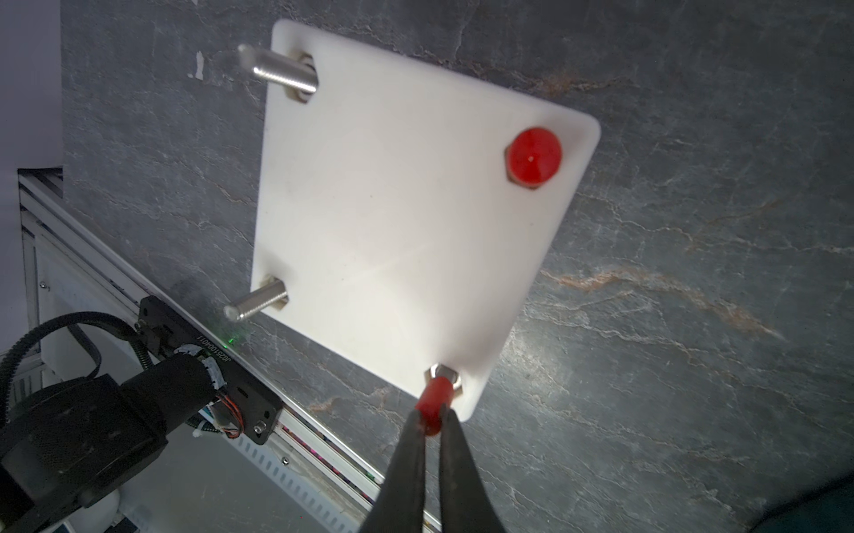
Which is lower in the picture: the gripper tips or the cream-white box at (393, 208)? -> the gripper tips
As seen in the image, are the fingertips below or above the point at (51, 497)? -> above
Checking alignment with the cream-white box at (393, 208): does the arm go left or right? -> left
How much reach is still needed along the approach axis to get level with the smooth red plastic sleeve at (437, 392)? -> about 1.0 cm
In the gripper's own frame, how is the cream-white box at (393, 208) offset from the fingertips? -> left 1.3 cm, up 5.7 cm and forward 3.5 cm
